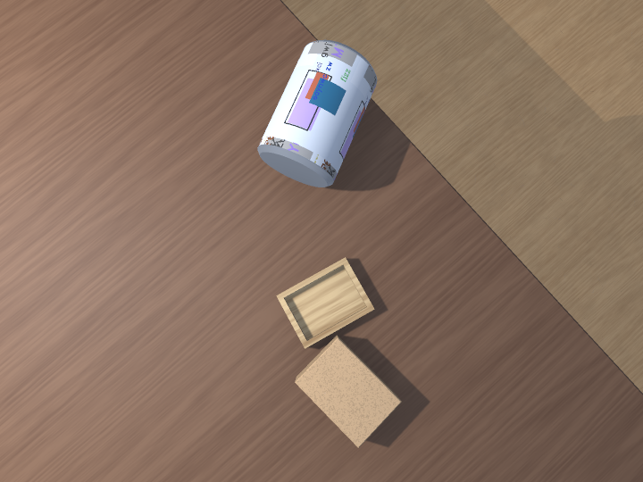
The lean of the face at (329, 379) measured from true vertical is 90°.
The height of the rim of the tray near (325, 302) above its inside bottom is 0.8cm.
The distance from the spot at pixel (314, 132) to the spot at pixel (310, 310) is 16.1cm.
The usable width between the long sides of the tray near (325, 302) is 4.5cm.
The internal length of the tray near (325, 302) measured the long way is 6.3cm.
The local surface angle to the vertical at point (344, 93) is 61°.
